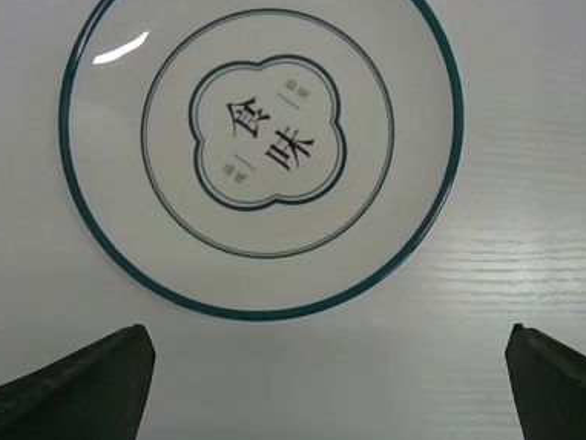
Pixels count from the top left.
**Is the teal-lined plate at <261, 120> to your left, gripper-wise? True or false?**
true

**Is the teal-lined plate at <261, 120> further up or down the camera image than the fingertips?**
In the camera image, the teal-lined plate at <261, 120> appears further up.

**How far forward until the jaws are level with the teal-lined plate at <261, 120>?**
0.151 m in the pointing direction.

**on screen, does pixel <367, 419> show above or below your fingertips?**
In the picture, pixel <367, 419> is below the fingertips.

